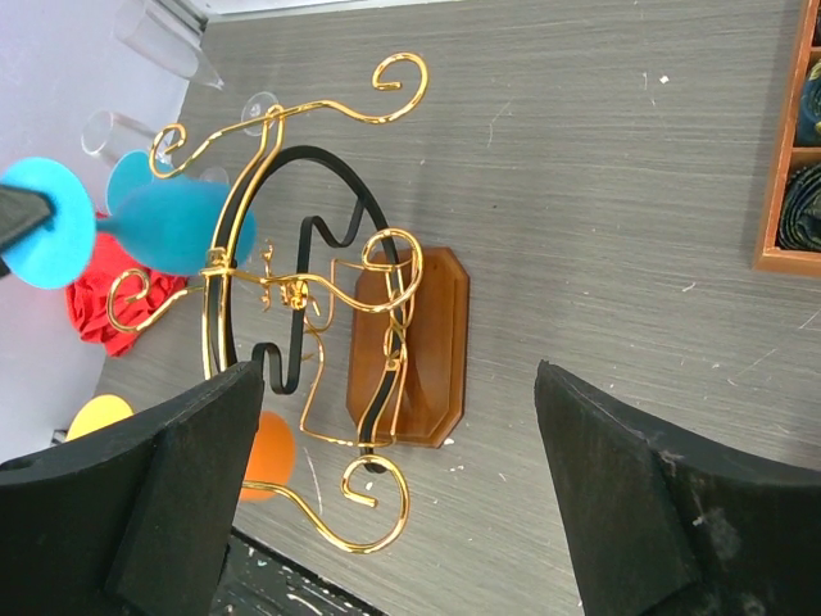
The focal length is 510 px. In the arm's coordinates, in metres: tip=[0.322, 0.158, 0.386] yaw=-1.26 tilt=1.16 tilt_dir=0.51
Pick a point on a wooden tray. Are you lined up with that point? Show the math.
Wooden tray: pixel (771, 259)
Spot straight below the gripper: (566, 419)
Error right in the image ≈ 0.172 m
Error up in the image ≈ 0.118 m
Image right, in the arm's axes = (cos(yaw), sin(yaw)) = (cos(-1.26), sin(-1.26)) = (0.306, -0.952)
Image up, in the arm's axes = (-sin(yaw), cos(yaw)) = (0.952, 0.306)
Move = error right × image right + error up × image up = 0.172 × (0.306, -0.952) + 0.118 × (0.952, 0.306) = (0.165, -0.128) m
Target = tip + move = (0.322, 0.158) + (0.165, -0.128) = (0.487, 0.030) m
Distance to move = √(0.165² + (-0.128)²) = 0.209 m
Lined up (within 0.02 m)? 0.209 ≥ 0.02, so no
